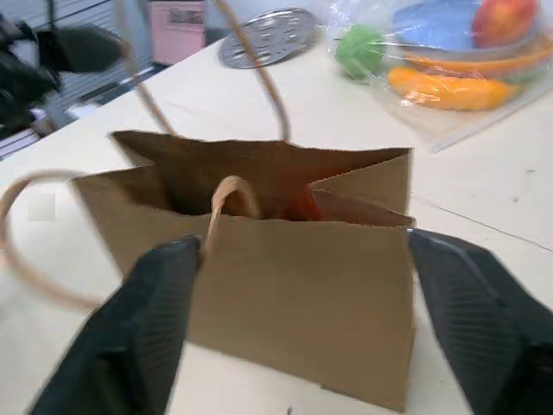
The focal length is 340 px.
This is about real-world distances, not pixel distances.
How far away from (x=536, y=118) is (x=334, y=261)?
385 mm

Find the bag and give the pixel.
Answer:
(285, 259)

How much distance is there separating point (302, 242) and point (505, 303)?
0.273 feet

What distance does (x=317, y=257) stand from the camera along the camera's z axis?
0.14 meters

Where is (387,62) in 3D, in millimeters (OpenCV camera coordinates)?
(163, -206, 479)

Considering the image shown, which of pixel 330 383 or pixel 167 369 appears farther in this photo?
pixel 330 383

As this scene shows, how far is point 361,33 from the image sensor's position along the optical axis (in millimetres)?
491

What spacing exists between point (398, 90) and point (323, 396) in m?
0.39

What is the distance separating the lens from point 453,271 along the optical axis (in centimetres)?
7.8

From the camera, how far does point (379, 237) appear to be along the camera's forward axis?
11.9 centimetres

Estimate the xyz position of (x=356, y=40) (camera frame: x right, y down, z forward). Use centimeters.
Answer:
(12.2, -24.4, 49.2)

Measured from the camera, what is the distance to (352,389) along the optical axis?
220 mm

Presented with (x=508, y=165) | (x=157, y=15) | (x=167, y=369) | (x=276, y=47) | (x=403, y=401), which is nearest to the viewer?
(x=167, y=369)

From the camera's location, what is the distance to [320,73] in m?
0.55

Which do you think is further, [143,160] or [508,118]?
[508,118]

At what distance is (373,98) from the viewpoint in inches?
18.60

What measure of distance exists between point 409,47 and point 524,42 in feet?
0.43

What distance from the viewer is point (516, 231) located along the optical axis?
0.29 meters
